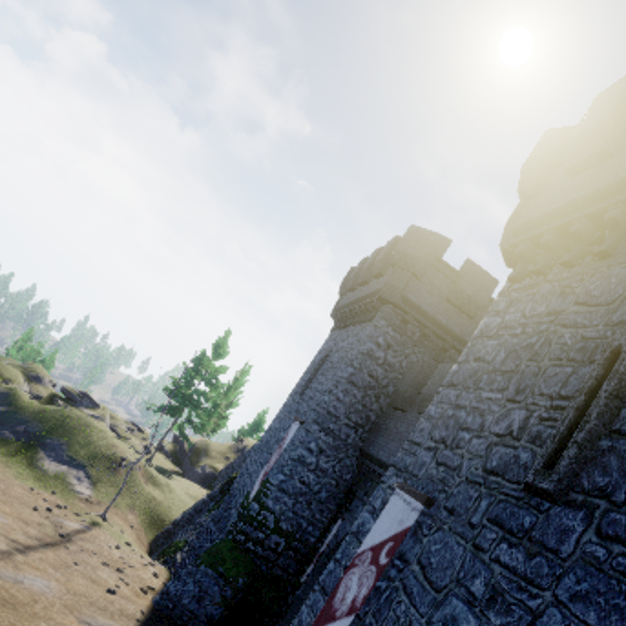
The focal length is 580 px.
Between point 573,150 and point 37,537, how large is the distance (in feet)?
69.1

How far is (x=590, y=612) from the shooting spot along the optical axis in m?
5.24

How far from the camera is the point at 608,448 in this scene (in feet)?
21.5

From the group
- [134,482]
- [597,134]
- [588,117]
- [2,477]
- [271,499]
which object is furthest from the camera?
[134,482]

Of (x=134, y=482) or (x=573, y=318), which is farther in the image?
(x=134, y=482)

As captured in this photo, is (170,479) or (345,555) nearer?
(345,555)

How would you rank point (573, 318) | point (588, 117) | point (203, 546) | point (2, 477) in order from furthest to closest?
1. point (2, 477)
2. point (203, 546)
3. point (588, 117)
4. point (573, 318)

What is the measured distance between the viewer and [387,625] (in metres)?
8.32

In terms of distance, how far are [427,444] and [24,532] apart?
16.7m

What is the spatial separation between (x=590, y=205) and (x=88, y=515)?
24.8 metres

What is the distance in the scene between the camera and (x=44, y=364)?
73895mm

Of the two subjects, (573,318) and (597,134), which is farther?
(597,134)

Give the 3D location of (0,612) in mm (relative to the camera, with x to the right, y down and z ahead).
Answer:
(-7912, 7693, 14697)

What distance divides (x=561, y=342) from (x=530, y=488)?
2871mm

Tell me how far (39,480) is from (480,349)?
957 inches

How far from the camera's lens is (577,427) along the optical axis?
7.24 metres

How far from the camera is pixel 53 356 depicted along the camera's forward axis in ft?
244

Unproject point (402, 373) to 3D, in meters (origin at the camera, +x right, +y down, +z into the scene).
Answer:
(3.65, 2.54, 23.18)

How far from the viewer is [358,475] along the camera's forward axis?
71.8 feet

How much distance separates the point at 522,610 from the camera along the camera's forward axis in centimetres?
605

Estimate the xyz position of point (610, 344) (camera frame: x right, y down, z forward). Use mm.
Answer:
(4043, 448, 7635)

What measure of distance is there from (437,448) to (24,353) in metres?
71.1

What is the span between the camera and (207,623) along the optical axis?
1984cm
